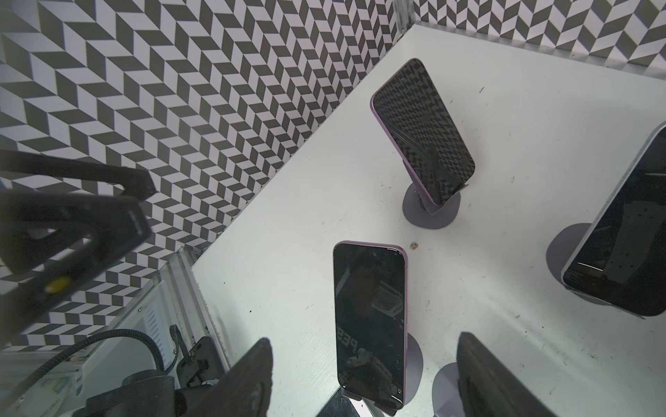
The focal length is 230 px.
[request] How far is the phone near (368, 265) from where the picture was taken?
[reply] 0.212 m
[request] Robot, how far are your fingertips from the round grey stand near (417, 216)?
[reply] 0.280 m
[request] how much do we shift the wrist sideways to center the fingers on the phone near (368, 265)
[reply] right: 0.018 m
